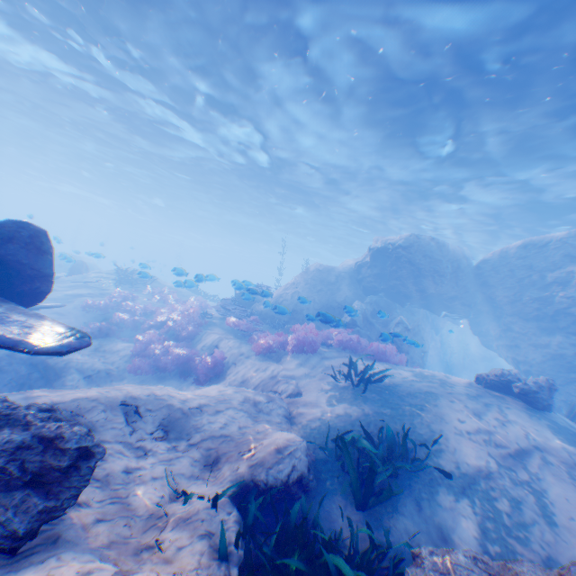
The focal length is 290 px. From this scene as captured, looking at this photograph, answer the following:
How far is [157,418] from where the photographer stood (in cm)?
542

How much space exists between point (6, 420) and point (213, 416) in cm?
351

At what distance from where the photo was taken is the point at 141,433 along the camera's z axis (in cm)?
501

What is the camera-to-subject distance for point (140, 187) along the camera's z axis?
3444 centimetres

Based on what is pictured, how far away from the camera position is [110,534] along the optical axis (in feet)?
10.4

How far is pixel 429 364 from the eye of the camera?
2300 cm

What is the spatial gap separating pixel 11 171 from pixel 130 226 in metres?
27.5

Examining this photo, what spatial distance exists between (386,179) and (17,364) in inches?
824

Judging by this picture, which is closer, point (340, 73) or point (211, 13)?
point (211, 13)

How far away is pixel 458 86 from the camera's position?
10.8 meters

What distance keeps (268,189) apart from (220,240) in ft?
115

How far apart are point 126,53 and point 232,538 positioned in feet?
59.8

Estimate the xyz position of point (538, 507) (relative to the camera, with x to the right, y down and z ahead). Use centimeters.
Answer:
(430, 376, 494)

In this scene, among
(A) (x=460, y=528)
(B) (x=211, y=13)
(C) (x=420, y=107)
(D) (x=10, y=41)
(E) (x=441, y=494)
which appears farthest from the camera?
(D) (x=10, y=41)

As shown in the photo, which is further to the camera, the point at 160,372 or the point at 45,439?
the point at 160,372

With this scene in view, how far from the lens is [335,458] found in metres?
5.63

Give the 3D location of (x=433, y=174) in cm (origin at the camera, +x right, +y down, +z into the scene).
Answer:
(851, -666, 1686)

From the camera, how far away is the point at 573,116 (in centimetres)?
1087

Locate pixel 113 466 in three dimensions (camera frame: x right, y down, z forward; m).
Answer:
(-2.47, 2.53, 4.09)

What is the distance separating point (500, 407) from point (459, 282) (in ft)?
32.4

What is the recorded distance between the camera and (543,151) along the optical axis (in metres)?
13.0

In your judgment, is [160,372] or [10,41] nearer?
[160,372]

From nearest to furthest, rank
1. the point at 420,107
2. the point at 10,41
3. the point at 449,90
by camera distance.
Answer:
the point at 449,90 → the point at 420,107 → the point at 10,41
